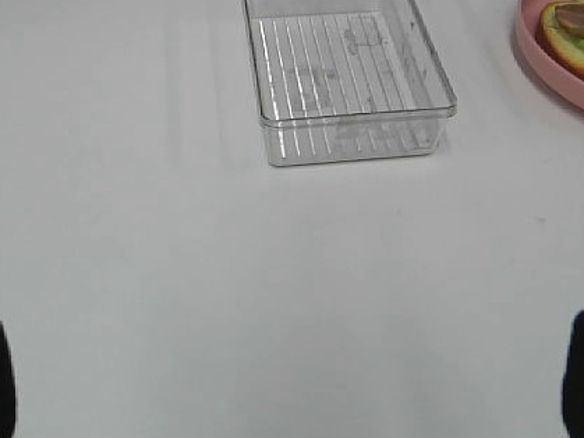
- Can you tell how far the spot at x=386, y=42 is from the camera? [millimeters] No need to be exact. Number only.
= 569
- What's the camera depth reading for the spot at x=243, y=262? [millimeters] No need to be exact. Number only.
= 430
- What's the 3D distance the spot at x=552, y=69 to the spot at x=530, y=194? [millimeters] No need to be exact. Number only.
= 116
